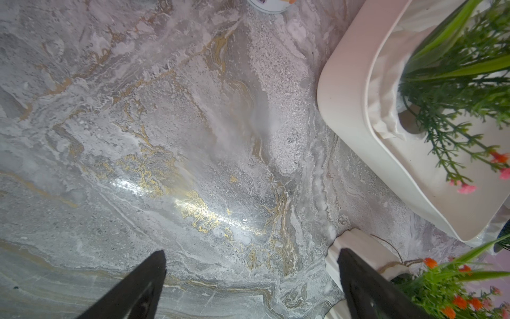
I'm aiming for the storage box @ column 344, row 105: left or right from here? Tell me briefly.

Pretty sure it's right.

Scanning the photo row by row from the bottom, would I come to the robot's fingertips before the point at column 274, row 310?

No.

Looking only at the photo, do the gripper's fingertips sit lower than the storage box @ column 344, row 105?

Yes.

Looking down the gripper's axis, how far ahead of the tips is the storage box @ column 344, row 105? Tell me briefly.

About 101 mm, forward only.

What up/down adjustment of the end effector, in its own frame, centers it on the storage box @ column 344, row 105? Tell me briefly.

It's 54 mm up.

